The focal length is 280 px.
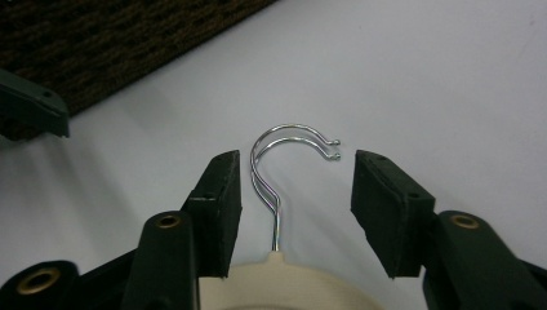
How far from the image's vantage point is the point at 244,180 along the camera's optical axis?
16.7cm

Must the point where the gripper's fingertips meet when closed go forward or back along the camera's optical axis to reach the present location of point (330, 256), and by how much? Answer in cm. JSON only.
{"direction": "forward", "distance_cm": 2.6}

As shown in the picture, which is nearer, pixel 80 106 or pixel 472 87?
pixel 472 87

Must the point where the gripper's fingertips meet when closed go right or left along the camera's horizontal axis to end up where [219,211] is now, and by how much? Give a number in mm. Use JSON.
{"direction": "left", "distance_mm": 22}

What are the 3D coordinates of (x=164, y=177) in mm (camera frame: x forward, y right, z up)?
(174, -68, -14)

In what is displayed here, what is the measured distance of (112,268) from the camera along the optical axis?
0.208 feet

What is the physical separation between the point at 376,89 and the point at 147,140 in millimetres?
159

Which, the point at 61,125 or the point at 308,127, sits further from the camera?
the point at 308,127

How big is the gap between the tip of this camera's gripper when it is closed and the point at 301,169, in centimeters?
5.3

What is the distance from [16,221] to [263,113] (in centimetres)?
16.8

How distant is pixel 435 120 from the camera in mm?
170

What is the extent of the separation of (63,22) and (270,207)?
0.545ft

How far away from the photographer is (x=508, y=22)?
204 millimetres

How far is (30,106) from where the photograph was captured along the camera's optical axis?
4.88 inches

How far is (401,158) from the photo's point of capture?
0.160 meters

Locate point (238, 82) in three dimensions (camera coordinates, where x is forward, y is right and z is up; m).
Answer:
(0.209, -0.026, 0.054)

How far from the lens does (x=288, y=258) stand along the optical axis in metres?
0.140

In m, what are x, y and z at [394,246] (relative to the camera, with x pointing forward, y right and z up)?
(0.073, 0.032, -0.024)

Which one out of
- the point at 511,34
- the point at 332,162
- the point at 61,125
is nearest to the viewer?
the point at 61,125

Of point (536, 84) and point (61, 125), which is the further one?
point (536, 84)

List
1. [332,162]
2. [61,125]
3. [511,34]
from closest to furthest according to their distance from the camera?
1. [61,125]
2. [332,162]
3. [511,34]

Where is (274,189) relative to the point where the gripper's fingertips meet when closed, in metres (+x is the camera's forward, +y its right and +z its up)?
(0.048, -0.008, -0.013)

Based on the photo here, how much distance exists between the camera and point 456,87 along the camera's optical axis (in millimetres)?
181

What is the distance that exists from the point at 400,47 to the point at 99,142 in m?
0.227

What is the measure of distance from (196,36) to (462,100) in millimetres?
196

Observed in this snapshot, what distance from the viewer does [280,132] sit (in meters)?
0.180

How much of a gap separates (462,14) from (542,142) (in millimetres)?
118
